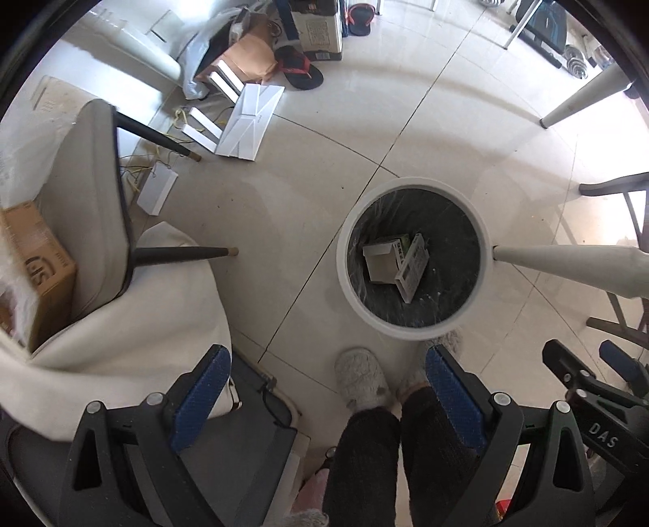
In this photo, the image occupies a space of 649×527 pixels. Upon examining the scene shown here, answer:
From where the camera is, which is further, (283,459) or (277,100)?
(277,100)

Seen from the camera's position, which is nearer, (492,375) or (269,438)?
(269,438)

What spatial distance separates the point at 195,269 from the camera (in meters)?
0.488

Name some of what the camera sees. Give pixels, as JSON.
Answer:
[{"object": "brown cardboard box", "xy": [36, 264]}]

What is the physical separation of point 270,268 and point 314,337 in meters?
0.220

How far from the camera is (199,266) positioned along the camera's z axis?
503mm

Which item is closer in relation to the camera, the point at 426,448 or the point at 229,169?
the point at 426,448

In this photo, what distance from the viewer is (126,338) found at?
0.299m

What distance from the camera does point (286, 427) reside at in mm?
576

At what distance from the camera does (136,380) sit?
0.283 metres

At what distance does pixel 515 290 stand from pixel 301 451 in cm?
81.2

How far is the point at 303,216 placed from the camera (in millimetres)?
632

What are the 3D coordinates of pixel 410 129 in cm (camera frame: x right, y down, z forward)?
(23.2, -40.9, 57.6)

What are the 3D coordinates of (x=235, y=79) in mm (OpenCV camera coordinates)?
(-269, -579, 523)

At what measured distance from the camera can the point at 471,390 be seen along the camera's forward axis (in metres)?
0.071

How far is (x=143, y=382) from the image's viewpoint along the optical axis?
0.294m

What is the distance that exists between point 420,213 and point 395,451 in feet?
1.606

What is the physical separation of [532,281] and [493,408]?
772 mm
